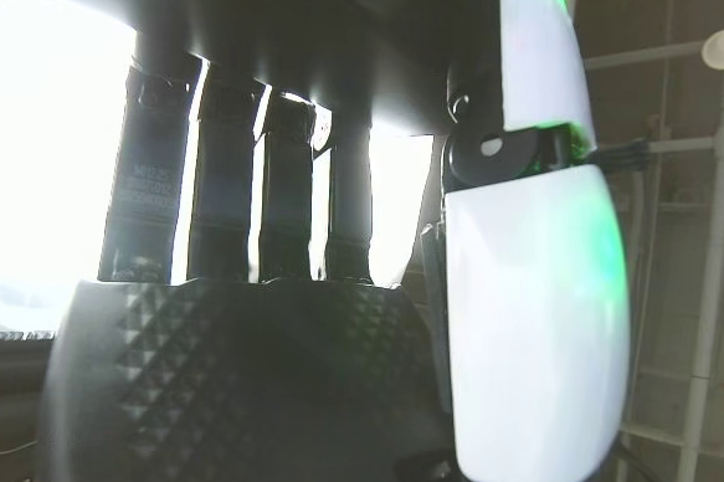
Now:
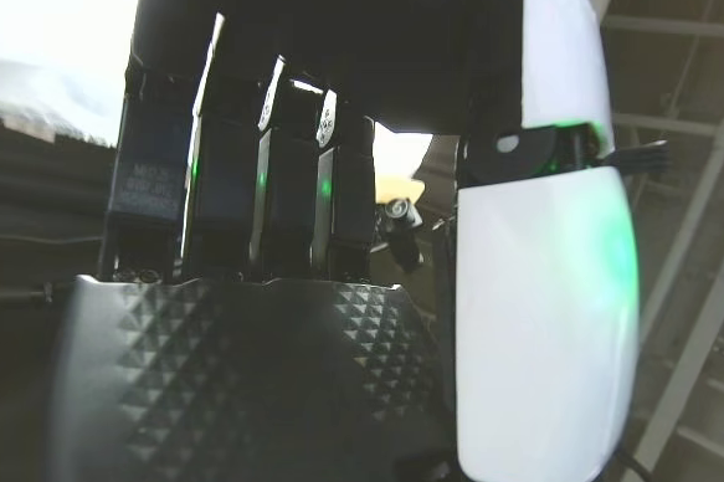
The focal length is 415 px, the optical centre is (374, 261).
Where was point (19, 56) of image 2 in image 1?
out of view
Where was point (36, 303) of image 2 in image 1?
out of view
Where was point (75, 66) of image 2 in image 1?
[3, 271]
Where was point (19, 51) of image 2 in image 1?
out of view
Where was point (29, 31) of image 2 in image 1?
out of view
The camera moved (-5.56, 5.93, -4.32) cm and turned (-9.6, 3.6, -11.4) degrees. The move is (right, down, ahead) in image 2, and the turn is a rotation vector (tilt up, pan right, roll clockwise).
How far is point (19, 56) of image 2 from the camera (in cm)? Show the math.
Match in image 1: out of view, so can't triangulate
Estimated depth ≈ 30.4 cm
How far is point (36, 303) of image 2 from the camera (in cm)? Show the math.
Match in image 1: out of view, so can't triangulate
Estimated depth ≈ 48.4 cm
